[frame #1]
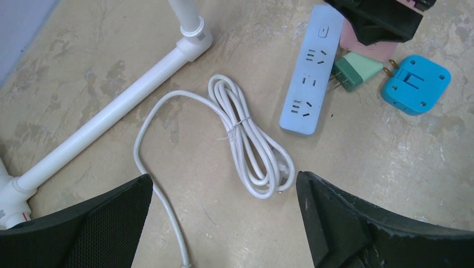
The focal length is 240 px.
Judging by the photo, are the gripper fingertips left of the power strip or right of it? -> Left.
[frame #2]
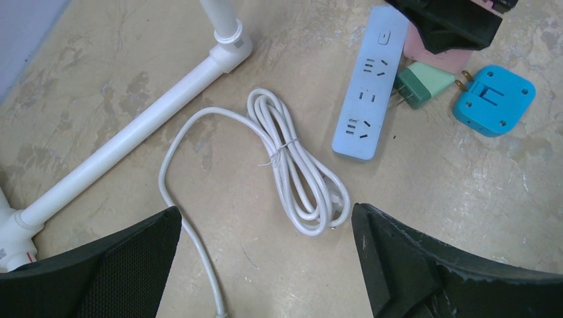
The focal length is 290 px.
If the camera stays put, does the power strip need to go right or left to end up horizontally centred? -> Left.
